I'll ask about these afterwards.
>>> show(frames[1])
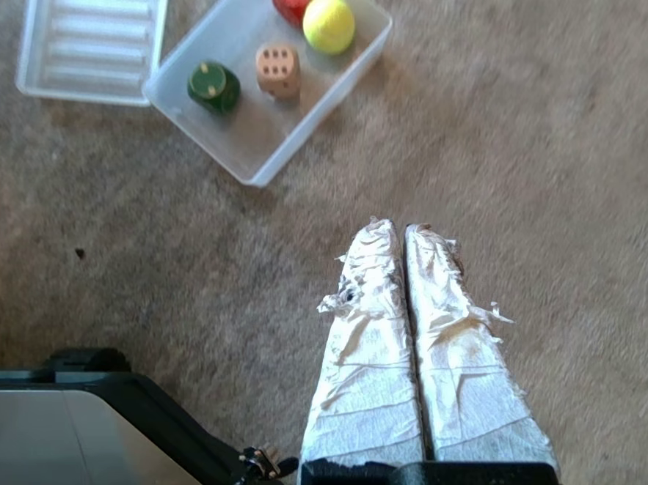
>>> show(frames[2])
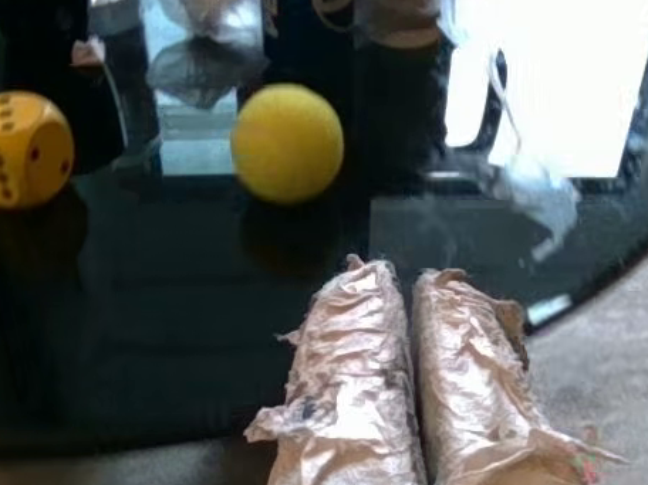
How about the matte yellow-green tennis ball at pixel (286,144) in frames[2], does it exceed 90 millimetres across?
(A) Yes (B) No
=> B
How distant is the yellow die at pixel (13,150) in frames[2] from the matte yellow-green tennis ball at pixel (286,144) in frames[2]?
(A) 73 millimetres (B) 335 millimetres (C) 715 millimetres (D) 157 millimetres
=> D
